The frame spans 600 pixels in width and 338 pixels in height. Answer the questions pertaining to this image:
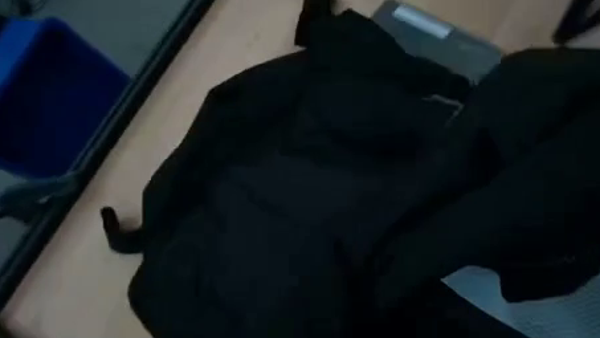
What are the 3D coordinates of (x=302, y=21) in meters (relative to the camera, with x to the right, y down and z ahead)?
(0.003, -0.174, 0.513)

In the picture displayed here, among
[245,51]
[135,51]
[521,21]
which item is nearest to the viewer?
[521,21]

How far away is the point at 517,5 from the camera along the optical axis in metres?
0.453

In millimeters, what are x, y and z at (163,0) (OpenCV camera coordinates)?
(-629, -775, 2009)

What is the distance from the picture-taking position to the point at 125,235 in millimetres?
477

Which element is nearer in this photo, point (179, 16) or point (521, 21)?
point (521, 21)

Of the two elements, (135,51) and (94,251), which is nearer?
(94,251)

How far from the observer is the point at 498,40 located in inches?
17.48

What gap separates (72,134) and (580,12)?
147.9 centimetres

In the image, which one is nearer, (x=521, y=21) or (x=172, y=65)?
(x=521, y=21)

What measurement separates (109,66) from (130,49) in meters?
0.528

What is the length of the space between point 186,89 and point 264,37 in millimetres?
116

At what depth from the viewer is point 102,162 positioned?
528mm

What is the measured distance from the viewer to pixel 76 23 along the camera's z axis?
7.030ft

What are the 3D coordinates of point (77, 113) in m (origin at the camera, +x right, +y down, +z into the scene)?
(-0.731, -0.182, 1.429)

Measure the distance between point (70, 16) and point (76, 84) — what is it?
3.324ft

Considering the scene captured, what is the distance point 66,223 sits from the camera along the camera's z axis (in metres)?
0.514

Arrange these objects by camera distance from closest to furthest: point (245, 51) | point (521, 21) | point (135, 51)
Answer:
point (521, 21)
point (245, 51)
point (135, 51)

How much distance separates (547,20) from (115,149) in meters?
0.509

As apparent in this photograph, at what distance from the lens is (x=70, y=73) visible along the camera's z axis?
4.478 ft

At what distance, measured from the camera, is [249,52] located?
1.743 feet

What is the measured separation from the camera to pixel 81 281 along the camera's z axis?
1.575 feet

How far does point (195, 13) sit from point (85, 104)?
3.456 ft
